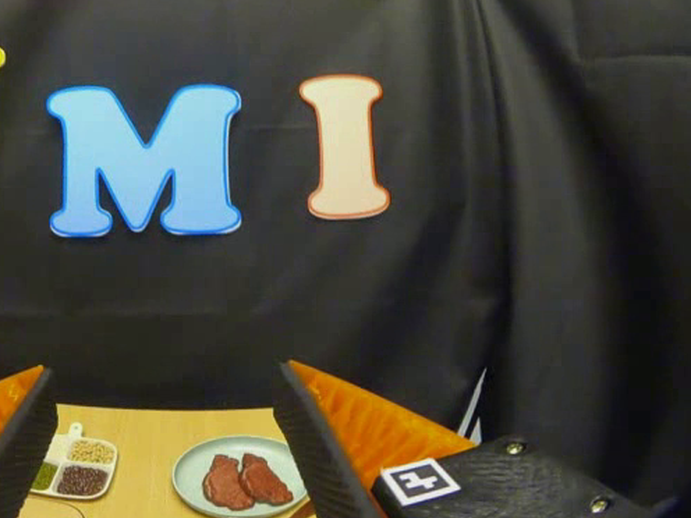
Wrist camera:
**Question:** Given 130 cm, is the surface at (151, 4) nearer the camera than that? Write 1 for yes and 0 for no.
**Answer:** 1

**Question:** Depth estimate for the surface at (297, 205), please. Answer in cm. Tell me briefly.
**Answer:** Approximately 80.7 cm.

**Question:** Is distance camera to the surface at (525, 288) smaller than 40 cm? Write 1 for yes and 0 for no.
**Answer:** 0

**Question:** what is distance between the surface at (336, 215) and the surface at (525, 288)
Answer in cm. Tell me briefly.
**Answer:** That's roughly 40.0 cm.

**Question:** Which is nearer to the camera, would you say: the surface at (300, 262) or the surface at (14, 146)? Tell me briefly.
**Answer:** I'd say the surface at (14, 146).

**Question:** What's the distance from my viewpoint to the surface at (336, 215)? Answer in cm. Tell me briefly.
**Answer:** I'd estimate 83.5 cm.

